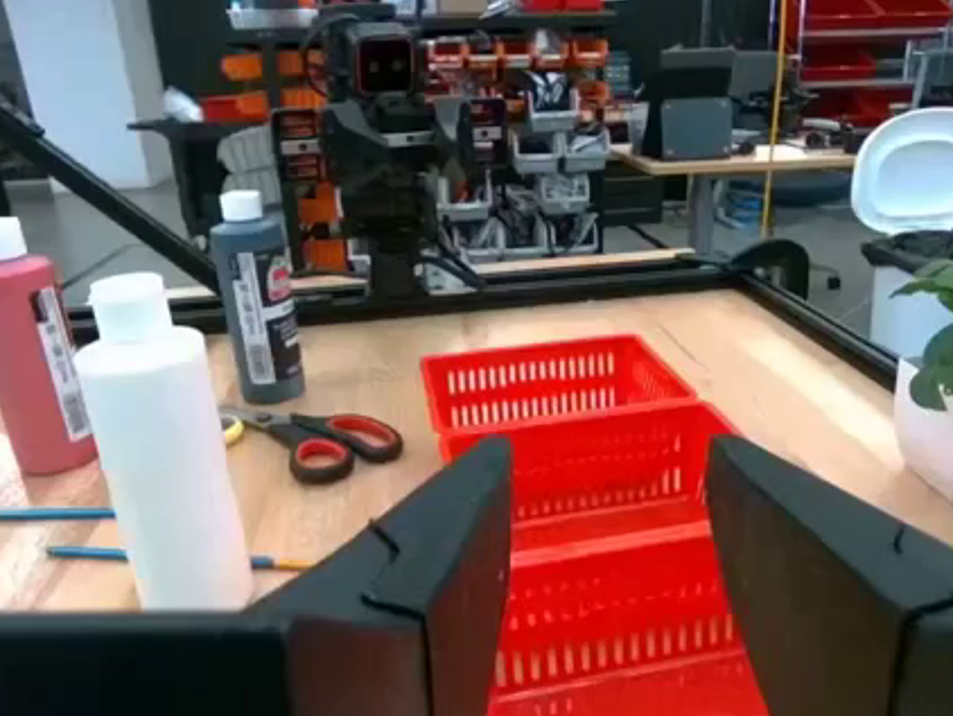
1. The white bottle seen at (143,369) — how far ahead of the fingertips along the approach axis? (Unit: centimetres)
17 centimetres
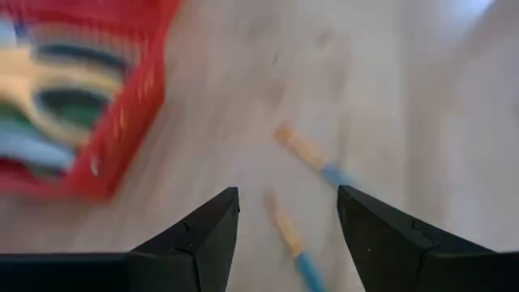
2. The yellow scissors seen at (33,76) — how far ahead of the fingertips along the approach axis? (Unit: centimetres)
5 centimetres
